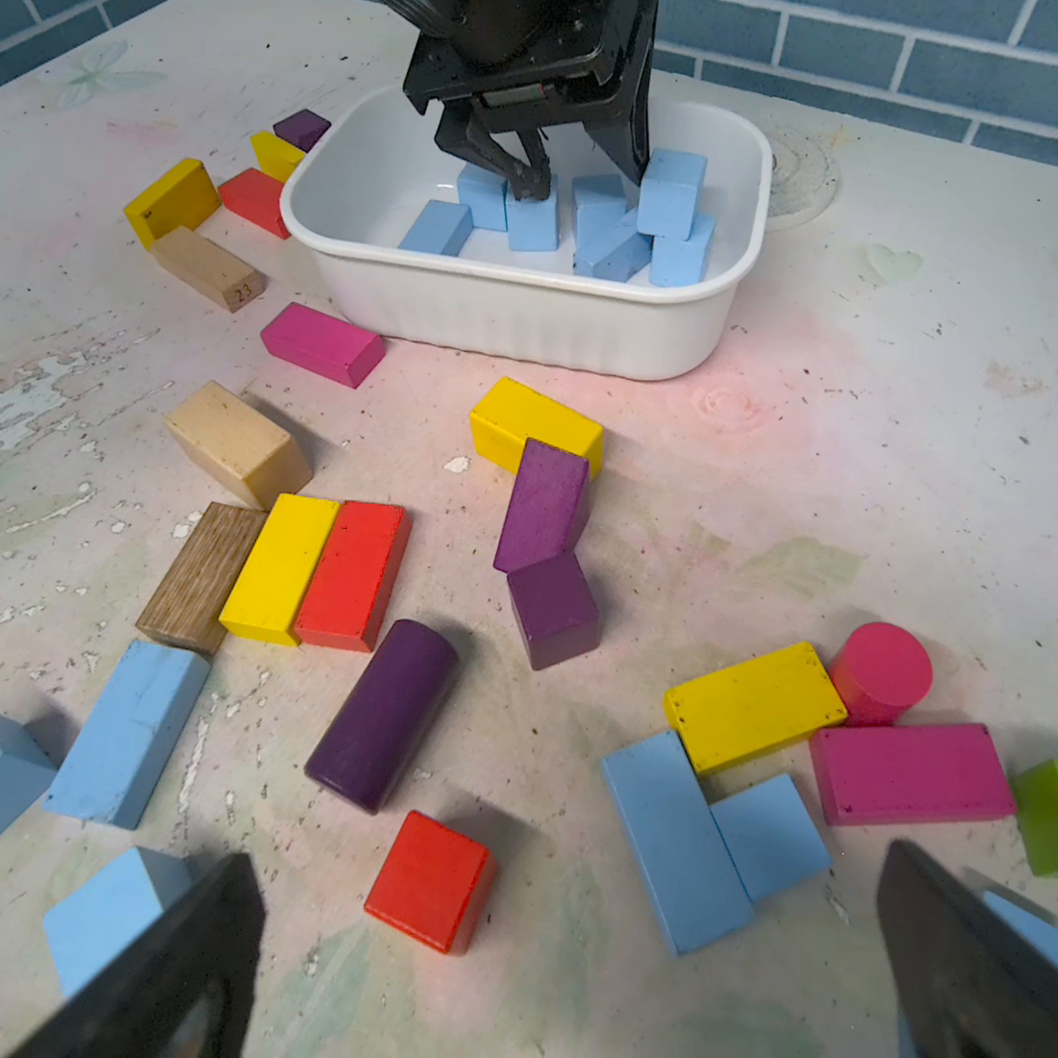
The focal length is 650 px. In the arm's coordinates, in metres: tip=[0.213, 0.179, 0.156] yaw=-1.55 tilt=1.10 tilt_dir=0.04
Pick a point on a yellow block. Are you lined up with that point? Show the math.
Yellow block: pixel (752, 707)
Going straight down, the gripper lands at: (573, 955)
Gap right in the picture: about 0.066 m
Gap up in the picture: about 0.070 m
Picture right, in the arm's axes = (cos(yaw), sin(yaw)) = (cos(-1.55), sin(-1.55)) = (0.021, -1.000)
Picture up, in the arm's axes = (-sin(yaw), cos(yaw)) = (1.000, 0.021)
Move = gap right * picture right + gap up * picture up = 0.066 * (0.021, -1.000) + 0.070 * (1.000, 0.021) = (0.071, -0.065) m
Target = tip + move = (0.213, 0.179) + (0.071, -0.065) = (0.284, 0.114) m
Distance to move = sqrt(0.071^2 + (-0.065)^2) = 0.096 m
Lined up (within 0.02 m)? 0.096 >= 0.02, so no
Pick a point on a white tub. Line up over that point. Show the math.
White tub: pixel (502, 302)
Going straight down, the gripper lands at: (573, 955)
Gap right in the picture: about -0.031 m
Gap up in the picture: about 0.247 m
Picture right, in the arm's axes = (cos(yaw), sin(yaw)) = (cos(-1.55), sin(-1.55)) = (0.021, -1.000)
Picture up, in the arm's axes = (-sin(yaw), cos(yaw)) = (1.000, 0.021)
Move = gap right * picture right + gap up * picture up = -0.031 * (0.021, -1.000) + 0.247 * (1.000, 0.021) = (0.246, 0.036) m
Target = tip + move = (0.213, 0.179) + (0.246, 0.036) = (0.459, 0.215) m
Distance to move = sqrt(0.246^2 + 0.036^2) = 0.249 m
Lined up before moving (within 0.02 m)? 0.249 >= 0.02, so no
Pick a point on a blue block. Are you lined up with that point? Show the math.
Blue block: pixel (105, 783)
Going straight down, the gripper lands at: (573, 955)
Gap right in the picture: about -0.166 m
Gap up in the picture: about 0.045 m
Picture right, in the arm's axes = (cos(yaw), sin(yaw)) = (cos(-1.55), sin(-1.55)) = (0.021, -1.000)
Picture up, in the arm's axes = (-sin(yaw), cos(yaw)) = (1.000, 0.021)
Move = gap right * picture right + gap up * picture up = -0.166 * (0.021, -1.000) + 0.045 * (1.000, 0.021) = (0.042, 0.167) m
Target = tip + move = (0.213, 0.179) + (0.042, 0.167) = (0.255, 0.346) m
Distance to move = sqrt(0.042^2 + 0.167^2) = 0.172 m
Lined up (within 0.02 m)? 0.172 >= 0.02, so no
